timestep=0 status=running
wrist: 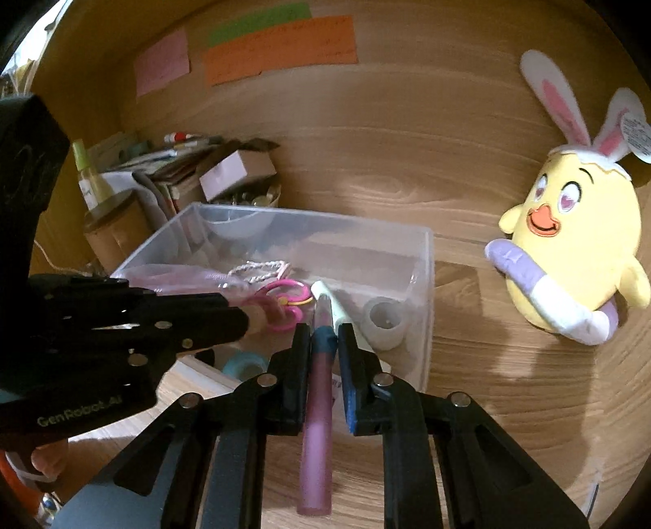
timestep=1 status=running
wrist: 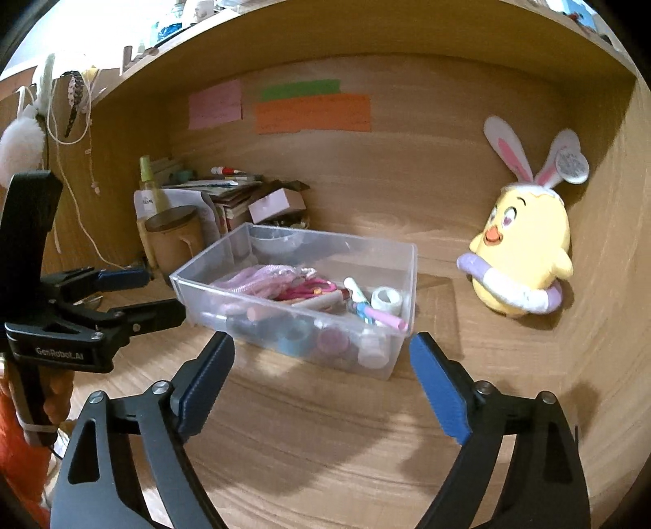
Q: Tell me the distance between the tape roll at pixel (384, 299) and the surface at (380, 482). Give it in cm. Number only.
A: 20.9
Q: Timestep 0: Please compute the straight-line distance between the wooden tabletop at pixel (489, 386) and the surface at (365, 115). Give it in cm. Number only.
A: 29.2
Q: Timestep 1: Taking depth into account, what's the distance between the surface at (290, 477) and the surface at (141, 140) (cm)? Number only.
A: 62.9
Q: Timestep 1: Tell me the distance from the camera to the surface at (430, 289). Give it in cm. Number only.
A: 34.4
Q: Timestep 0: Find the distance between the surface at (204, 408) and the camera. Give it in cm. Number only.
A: 6.6
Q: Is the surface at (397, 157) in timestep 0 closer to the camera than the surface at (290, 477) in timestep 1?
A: nope
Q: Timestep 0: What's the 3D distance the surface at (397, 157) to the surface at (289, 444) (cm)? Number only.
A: 29.7
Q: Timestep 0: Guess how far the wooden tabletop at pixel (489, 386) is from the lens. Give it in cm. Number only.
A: 15.3
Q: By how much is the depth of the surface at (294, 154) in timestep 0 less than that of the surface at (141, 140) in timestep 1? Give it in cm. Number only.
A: 9.4
